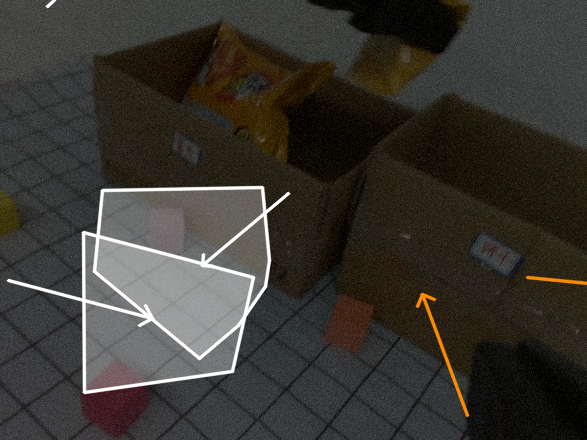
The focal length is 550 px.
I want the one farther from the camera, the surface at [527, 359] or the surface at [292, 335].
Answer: the surface at [292, 335]
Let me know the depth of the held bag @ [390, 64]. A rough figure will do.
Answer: about 388 mm
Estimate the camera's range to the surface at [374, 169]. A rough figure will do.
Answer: about 478 mm
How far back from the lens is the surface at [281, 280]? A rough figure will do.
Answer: about 573 mm
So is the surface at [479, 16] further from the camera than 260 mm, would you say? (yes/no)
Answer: yes
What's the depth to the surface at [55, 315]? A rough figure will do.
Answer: about 513 mm
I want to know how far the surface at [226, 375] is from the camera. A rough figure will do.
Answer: about 497 mm
